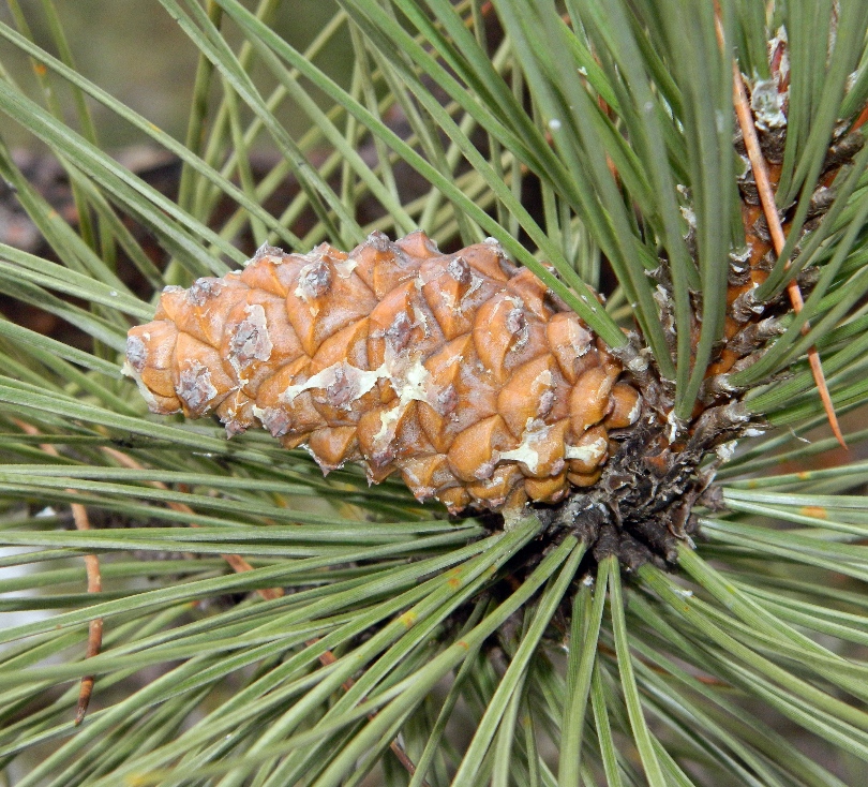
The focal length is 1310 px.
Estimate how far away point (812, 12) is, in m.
0.178
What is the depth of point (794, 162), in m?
0.196
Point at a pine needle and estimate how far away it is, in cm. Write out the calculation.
Pixel: (775, 228)
Edges: (717, 19), (842, 447)
Size in the image = √((842 - 717)² + (447 - 19)²) = 446 px
Actual size ≈ 6.6 cm
Depth = focal length × actual size / size in the image = 1310 × 6.6 / 446 = 19.4 cm
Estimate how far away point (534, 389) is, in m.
0.212
